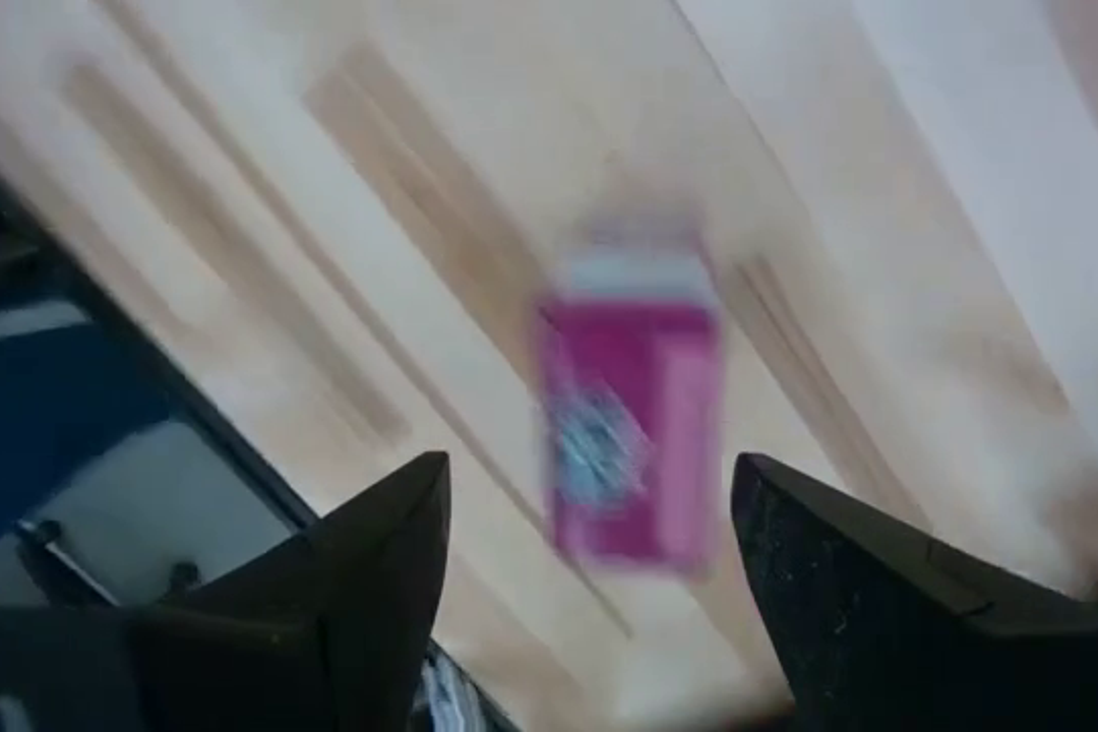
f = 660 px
* **grip width for the magenta box:** 0.040 metres.
* **camera depth of the magenta box:** 0.149 metres.
